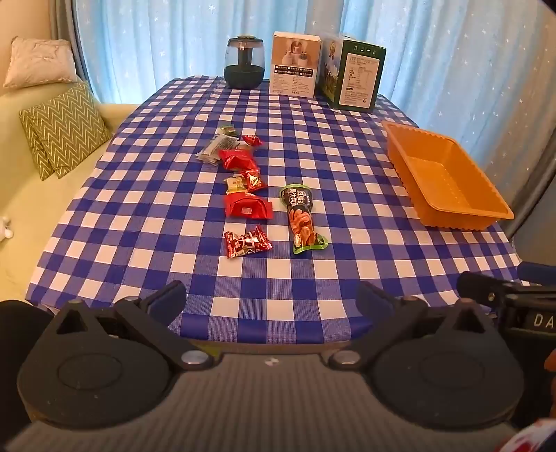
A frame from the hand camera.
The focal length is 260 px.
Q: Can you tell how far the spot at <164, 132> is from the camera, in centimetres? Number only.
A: 51.0
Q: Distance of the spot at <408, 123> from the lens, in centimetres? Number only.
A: 66.1
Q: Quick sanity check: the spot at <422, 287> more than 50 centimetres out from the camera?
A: No
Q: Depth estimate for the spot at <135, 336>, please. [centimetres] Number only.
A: 7.0
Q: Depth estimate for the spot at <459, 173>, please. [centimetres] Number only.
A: 45.9
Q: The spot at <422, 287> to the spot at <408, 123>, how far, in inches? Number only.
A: 22.4
